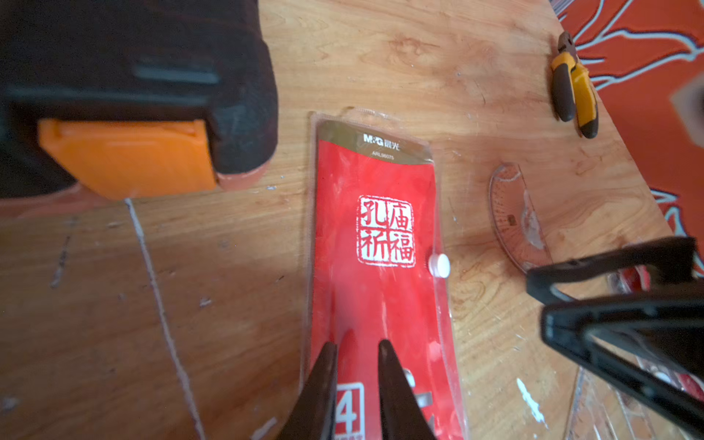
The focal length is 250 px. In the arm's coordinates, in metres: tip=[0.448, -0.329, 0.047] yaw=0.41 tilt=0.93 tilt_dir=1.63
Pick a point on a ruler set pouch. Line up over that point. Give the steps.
Ruler set pouch: at (377, 294)
Going straight down, the gripper lands at: (336, 347)
Offset right in the picture ≈ 0.021 m
Offset up in the picture ≈ 0.023 m
Picture right, in the arm's axes = (cos(yaw), sin(yaw)) = (cos(0.41), sin(0.41)) = (0.917, 0.399)
Picture up, in the arm's axes = (-sin(yaw), cos(yaw)) = (-0.399, 0.917)
Move = offset right * picture right + offset up * picture up = 0.021 * (0.917, 0.399) + 0.023 * (-0.399, 0.917) = (0.010, 0.029) m
Target = tip + move = (0.448, -0.329) + (0.010, 0.029) = (0.458, -0.300) m
Distance to move = sqrt(0.010^2 + 0.029^2) = 0.031 m
Lined up already (within 0.02 m)? 0.031 >= 0.02, so no
